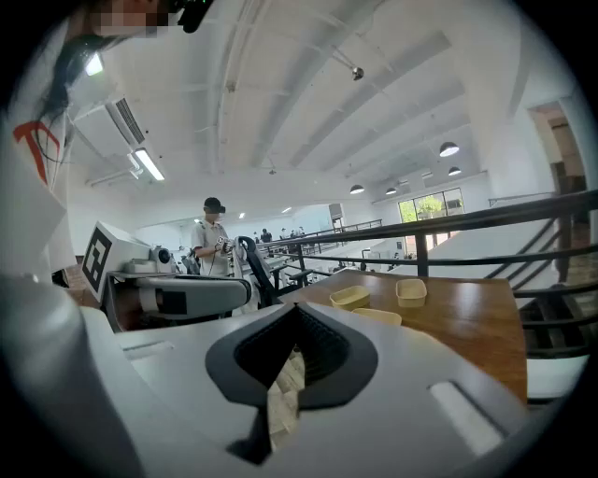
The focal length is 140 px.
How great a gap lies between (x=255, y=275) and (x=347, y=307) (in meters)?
0.925

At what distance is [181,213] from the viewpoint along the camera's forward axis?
128.93 inches

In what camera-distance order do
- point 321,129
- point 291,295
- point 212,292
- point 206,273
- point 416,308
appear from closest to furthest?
point 212,292 → point 416,308 → point 291,295 → point 206,273 → point 321,129

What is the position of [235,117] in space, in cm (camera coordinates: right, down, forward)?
(-123.2, -235.8, 221.5)

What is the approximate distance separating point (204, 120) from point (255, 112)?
1.069 m

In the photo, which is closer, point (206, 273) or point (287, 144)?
point (206, 273)

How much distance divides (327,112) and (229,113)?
2118mm

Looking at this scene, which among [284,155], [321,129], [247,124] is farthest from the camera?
[284,155]

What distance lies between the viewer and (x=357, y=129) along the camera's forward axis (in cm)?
313.6

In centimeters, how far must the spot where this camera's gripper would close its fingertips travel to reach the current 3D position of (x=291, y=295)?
73.9

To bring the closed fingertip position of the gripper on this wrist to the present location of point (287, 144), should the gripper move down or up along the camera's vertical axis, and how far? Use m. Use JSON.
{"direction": "up", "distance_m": 2.531}

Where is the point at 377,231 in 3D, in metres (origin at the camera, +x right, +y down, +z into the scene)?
(0.509, -0.017, 0.837)

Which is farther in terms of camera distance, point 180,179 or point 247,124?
point 180,179

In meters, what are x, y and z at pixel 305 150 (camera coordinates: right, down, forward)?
(0.225, -2.502, 3.849)

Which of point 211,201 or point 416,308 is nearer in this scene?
point 416,308

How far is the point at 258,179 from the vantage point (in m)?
4.234

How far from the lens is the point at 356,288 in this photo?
61.9 cm

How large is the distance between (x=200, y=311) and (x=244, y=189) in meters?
4.499

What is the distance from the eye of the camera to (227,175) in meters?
3.861

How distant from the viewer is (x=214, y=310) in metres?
0.098

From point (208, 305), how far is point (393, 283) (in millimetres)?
805

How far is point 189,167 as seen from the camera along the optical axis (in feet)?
10.571

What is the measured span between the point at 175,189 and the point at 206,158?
4.328ft

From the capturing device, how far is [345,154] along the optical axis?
416.4 centimetres

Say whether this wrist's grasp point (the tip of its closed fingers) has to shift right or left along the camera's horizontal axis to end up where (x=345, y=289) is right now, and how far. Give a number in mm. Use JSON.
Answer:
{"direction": "right", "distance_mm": 231}

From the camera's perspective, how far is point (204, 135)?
96.10 inches

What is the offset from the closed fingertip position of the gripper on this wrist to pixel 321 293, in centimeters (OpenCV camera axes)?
(14.0, 27.0, 62.8)
